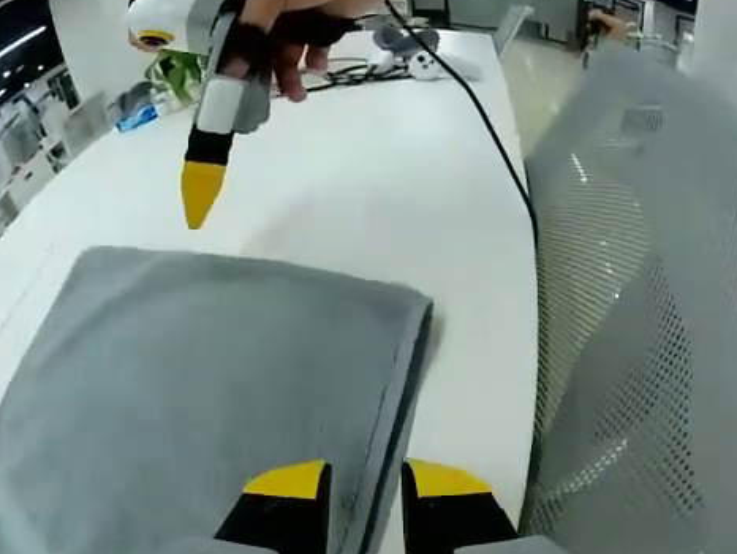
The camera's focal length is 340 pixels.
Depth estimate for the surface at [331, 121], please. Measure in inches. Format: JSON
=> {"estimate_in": 16.6}
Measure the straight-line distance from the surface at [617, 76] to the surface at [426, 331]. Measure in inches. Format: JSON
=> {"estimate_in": 10.1}
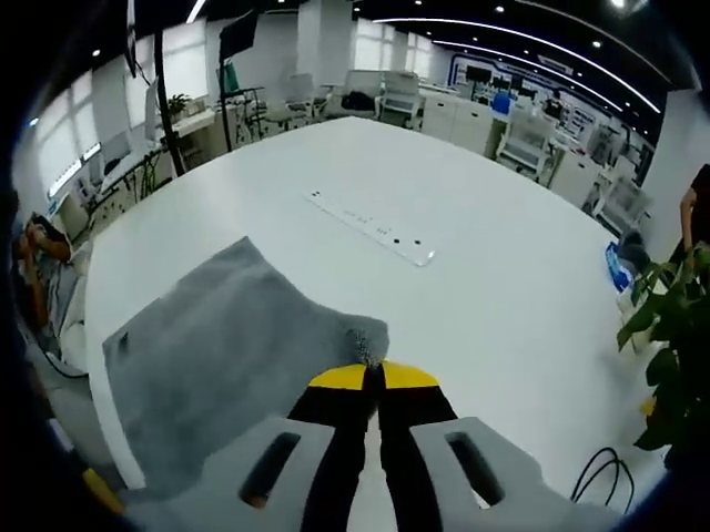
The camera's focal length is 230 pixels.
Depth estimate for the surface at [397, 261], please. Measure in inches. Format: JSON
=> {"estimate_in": 13.2}
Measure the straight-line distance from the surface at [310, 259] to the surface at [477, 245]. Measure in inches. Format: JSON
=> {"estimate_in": 10.8}
